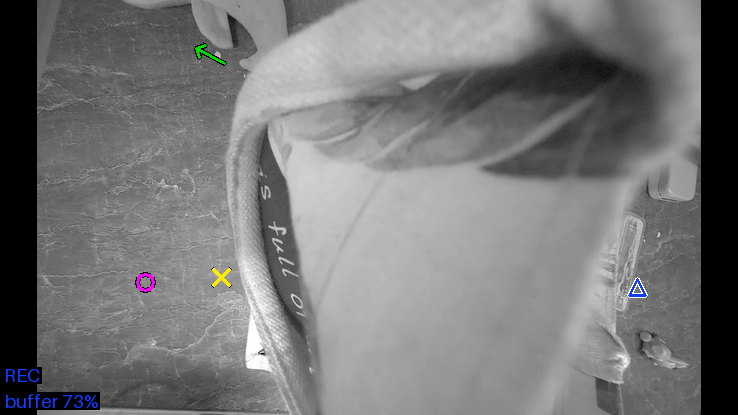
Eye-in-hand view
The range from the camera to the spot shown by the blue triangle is 0.412 m.
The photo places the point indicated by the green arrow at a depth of 0.265 m.
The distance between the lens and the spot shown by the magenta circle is 0.255 m.
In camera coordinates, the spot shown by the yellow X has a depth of 0.270 m.
